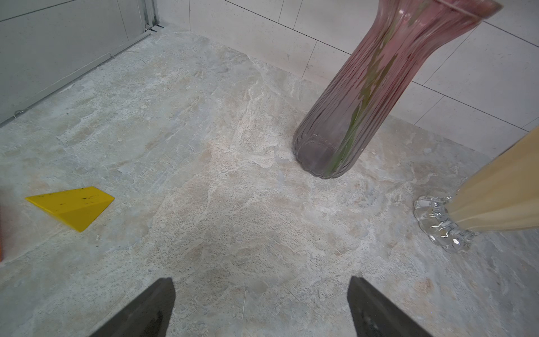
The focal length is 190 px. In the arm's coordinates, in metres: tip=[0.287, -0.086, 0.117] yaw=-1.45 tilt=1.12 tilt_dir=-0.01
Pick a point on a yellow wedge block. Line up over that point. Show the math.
Yellow wedge block: pixel (73, 206)
Going straight down, the gripper lands at: (232, 302)
Offset right in the image ~ -0.150 m
Offset up in the image ~ 0.062 m
Image right, in the arm's axes = (cos(yaw), sin(yaw)) = (cos(-1.45), sin(-1.45)) = (0.121, -0.993)
Image up, in the arm's axes = (-sin(yaw), cos(yaw)) = (0.993, 0.121)
Move = offset right * image right + offset up * image up = -0.150 * (0.121, -0.993) + 0.062 * (0.993, 0.121) = (0.043, 0.156) m
Goal = tip + move = (0.287, -0.086) + (0.043, 0.156) = (0.330, 0.070) m
Distance to move = sqrt(0.043**2 + 0.156**2) = 0.162 m
Lined up already (within 0.02 m)? 0.162 >= 0.02, so no
